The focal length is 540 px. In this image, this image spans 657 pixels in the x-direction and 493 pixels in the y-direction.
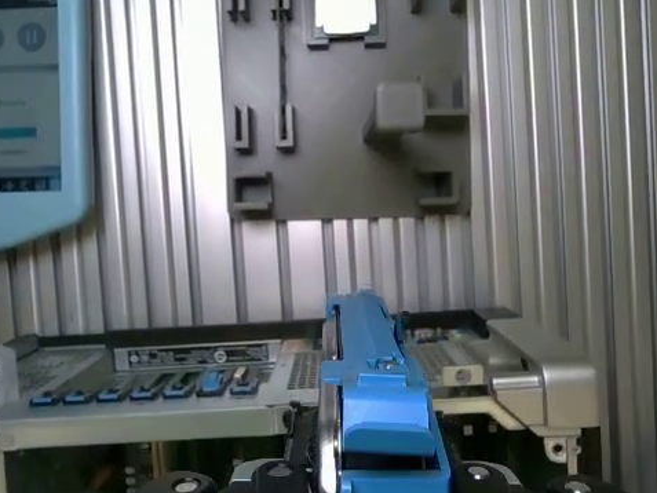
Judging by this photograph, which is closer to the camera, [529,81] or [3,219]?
[3,219]

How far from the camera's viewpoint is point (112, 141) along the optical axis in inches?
18.07

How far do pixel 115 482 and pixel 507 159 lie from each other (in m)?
0.43

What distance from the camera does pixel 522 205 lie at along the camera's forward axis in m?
0.47

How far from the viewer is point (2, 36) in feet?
1.39

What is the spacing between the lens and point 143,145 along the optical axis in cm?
46.3

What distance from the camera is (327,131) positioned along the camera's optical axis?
1.495 feet

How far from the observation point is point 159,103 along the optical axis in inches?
18.06

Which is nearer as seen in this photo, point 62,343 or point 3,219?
point 3,219

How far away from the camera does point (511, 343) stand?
0.36 metres

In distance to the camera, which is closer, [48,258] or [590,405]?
[590,405]

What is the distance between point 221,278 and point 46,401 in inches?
6.87

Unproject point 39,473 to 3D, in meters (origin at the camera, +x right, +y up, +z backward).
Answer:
(-0.186, -0.145, -0.348)

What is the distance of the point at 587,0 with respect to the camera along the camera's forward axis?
452 mm

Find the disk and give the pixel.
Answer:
[379,424]

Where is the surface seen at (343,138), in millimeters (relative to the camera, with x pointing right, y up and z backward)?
(13, 92, -456)

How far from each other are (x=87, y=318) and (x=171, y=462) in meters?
0.14

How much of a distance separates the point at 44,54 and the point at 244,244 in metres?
0.22
